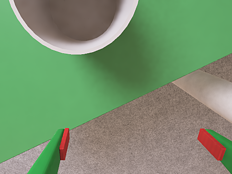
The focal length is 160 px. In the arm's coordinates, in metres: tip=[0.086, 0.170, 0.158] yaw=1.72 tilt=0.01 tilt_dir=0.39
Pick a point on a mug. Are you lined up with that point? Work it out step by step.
Mug: at (74, 10)
Where the gripper would land: (109, 70)
Offset right in the picture ≈ -0.050 m
Offset up in the picture ≈ 0.079 m
Picture right, in the arm's axes = (cos(yaw), sin(yaw)) = (cos(1.72), sin(1.72)) = (-0.149, 0.989)
Picture up, in the arm's axes = (-sin(yaw), cos(yaw)) = (-0.989, -0.149)
Move = offset right × picture right + offset up × picture up = -0.050 × (-0.149, 0.989) + 0.079 × (-0.989, -0.149) = (-0.071, -0.061) m
New position = tip + move = (0.086, 0.170) + (-0.071, -0.061) = (0.015, 0.109) m
Distance to move = √((-0.071)² + (-0.061)²) = 0.094 m
Lined up (within 0.02 m)? 0.094 ≥ 0.02, so no
